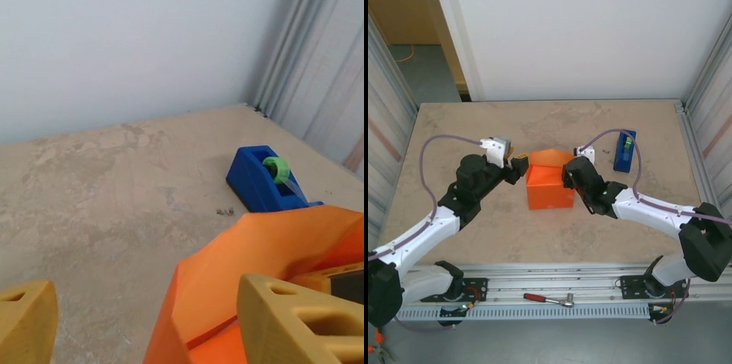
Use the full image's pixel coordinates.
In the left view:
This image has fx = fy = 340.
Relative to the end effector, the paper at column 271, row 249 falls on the right.
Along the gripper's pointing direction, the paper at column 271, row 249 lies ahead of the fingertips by 8 centimetres.
